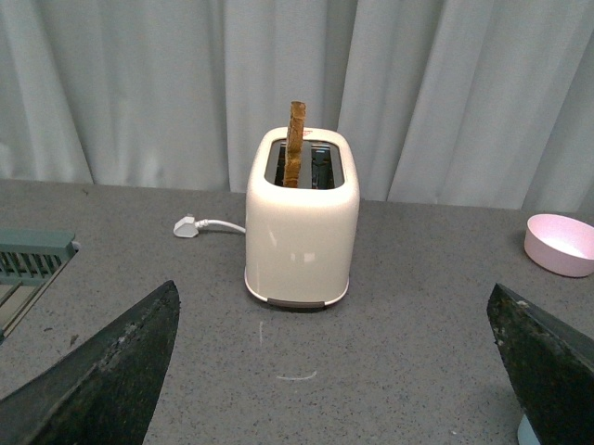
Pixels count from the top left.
The toaster located at column 303, row 222 is less than 800 mm from camera, true?
Options: Yes | No
Answer:
Yes
The white plug located at column 187, row 226 is less than 920 mm from camera, true?
Options: No | Yes
Answer:
Yes
The point at column 187, row 204 is less than 1000 mm from camera, true?
Options: Yes | No
Answer:
Yes
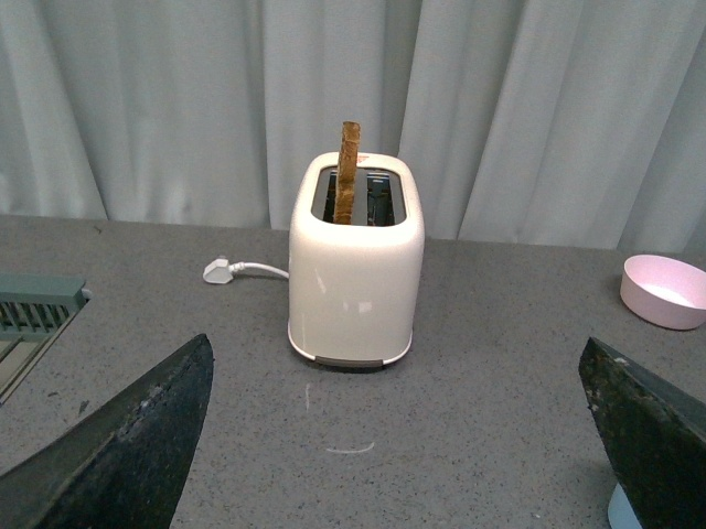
The toaster located at column 355, row 266 is less than 640 mm from camera, true?
Options: Yes | No
Answer:
Yes
The point at column 194, row 317 is less than 1000 mm from camera, true?
Options: No | Yes
Answer:
Yes
The point at column 383, row 401 is less than 200 mm from camera, true?
Options: No | Yes
Answer:
No
